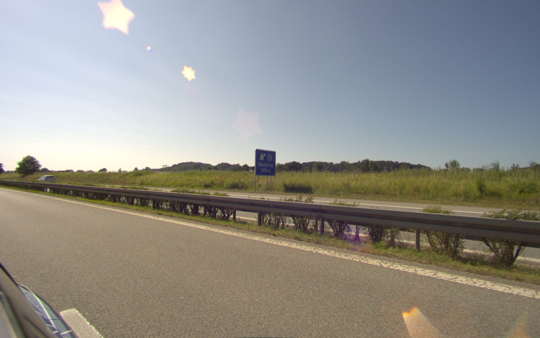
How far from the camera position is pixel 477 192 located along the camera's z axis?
18012 millimetres

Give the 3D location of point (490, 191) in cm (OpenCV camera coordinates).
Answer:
(1447, 150, 1808)

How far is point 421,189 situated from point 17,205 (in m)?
25.0

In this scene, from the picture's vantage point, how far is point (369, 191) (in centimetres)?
2262

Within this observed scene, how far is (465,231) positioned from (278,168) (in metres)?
23.8

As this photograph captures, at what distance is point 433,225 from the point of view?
15.4ft

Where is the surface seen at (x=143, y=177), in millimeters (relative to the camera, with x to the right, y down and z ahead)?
(-23356, 1669, 53491)

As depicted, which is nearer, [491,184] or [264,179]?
[491,184]

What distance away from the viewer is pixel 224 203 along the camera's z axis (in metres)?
8.28

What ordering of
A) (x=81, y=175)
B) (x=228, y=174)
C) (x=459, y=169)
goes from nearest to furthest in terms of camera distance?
(x=459, y=169)
(x=228, y=174)
(x=81, y=175)

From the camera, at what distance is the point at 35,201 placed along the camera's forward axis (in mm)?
15959

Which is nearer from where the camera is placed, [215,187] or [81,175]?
[215,187]

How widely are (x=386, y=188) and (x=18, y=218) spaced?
72.8 ft

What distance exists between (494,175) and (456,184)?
338 centimetres

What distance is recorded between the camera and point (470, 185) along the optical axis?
19524mm

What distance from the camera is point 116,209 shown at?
39.4ft

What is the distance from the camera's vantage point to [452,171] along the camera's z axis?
2363 centimetres

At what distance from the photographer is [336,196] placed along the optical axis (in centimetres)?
2363

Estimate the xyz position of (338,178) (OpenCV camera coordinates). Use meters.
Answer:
(7.35, 1.05, 28.51)

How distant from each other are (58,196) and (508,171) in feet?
109

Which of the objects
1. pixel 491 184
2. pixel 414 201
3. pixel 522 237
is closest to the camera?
pixel 522 237

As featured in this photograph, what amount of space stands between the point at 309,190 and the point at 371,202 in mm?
8897

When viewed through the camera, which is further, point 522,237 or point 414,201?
point 414,201
